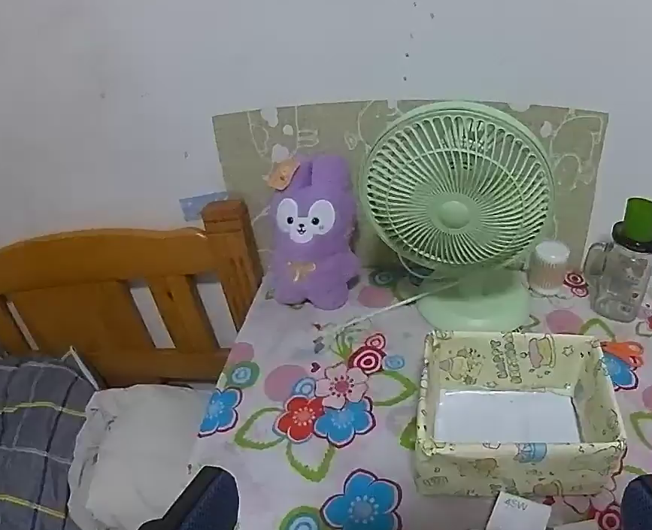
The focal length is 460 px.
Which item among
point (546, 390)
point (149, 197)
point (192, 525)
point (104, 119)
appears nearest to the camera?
point (192, 525)

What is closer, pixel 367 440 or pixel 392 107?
pixel 367 440

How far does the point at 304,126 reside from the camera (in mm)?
674

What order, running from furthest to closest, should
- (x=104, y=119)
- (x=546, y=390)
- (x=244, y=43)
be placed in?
(x=104, y=119) > (x=244, y=43) > (x=546, y=390)

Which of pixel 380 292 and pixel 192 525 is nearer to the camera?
pixel 192 525

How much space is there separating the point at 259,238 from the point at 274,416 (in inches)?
13.28

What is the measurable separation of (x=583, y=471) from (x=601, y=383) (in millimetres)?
97

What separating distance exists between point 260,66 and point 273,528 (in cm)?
59.5

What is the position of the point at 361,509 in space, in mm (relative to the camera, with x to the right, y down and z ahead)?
(28, 245, 422)

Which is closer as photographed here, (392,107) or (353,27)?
(353,27)

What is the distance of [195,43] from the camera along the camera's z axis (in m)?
0.623

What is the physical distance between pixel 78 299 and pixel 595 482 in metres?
0.974

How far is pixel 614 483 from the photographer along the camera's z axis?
14.90 inches

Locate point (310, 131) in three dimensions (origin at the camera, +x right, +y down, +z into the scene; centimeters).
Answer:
(-2.8, -20.0, 67.5)

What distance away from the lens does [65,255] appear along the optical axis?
32.65 inches

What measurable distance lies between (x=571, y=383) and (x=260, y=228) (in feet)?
1.767

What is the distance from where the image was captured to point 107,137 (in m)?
0.725

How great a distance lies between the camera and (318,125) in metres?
0.669

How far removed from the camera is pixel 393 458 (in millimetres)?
467

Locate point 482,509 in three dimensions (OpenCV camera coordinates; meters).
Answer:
(0.149, 0.243, 0.395)

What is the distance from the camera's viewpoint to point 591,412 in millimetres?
406

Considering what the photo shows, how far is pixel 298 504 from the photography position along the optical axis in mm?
438

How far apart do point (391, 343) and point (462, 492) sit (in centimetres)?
25.3
